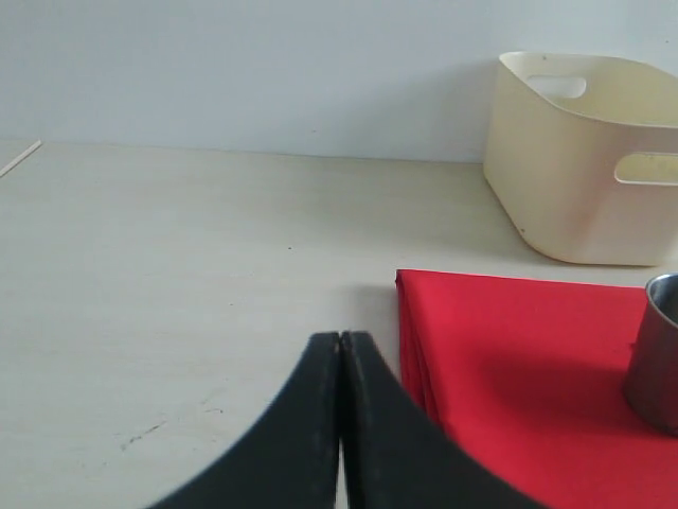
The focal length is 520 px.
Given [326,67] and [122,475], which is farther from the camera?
[326,67]

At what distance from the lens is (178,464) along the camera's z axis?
11.74 inches

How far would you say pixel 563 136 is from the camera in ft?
1.500

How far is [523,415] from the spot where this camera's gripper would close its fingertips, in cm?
22.6

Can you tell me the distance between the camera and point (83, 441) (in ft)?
1.008

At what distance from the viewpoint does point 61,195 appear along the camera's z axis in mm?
555

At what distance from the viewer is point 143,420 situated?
1.058 ft

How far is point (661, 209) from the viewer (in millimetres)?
442

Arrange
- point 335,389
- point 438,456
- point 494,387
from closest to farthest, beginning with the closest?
point 438,456, point 335,389, point 494,387

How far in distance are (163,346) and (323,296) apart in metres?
0.130

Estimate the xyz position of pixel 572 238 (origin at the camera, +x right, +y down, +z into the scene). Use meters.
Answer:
(0.212, 0.006, 0.474)

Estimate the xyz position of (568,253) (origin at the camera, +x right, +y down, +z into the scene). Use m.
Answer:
(0.213, 0.021, 0.484)

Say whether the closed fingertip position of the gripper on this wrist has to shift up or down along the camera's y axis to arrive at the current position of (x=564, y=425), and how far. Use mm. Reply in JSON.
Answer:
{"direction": "down", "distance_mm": 79}

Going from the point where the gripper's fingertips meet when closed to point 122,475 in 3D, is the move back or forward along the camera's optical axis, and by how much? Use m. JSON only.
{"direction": "forward", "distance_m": 0.171}

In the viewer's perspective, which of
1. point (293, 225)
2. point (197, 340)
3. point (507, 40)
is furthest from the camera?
point (507, 40)

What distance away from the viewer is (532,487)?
26.6 centimetres

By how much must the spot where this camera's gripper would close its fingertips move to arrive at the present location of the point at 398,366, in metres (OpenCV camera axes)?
(0.042, 0.064, 0.251)

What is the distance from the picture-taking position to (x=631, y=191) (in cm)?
43.3

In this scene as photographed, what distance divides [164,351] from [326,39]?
40.1 cm

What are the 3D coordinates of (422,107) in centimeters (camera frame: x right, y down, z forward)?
(10.6, -15.3, 65.0)

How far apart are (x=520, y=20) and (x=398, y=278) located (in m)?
0.357

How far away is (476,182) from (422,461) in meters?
0.596

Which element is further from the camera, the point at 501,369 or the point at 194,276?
the point at 194,276

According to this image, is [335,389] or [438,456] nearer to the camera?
[438,456]

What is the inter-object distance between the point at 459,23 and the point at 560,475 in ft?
1.603

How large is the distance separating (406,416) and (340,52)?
58.4 cm

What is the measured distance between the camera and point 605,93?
632mm
